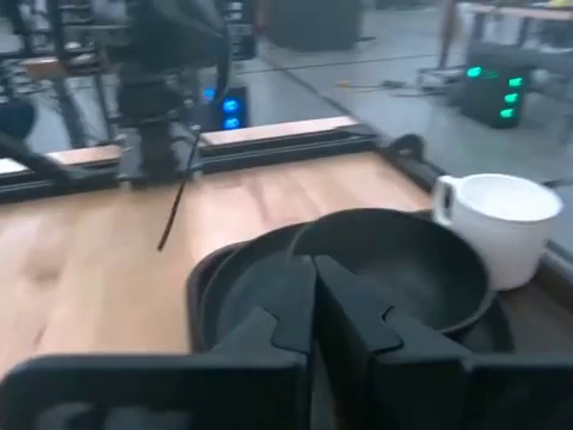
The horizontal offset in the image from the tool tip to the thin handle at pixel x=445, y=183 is 16 cm right.
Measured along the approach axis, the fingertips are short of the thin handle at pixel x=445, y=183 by 30 cm.
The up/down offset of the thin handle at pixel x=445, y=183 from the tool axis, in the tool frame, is 6 cm down.
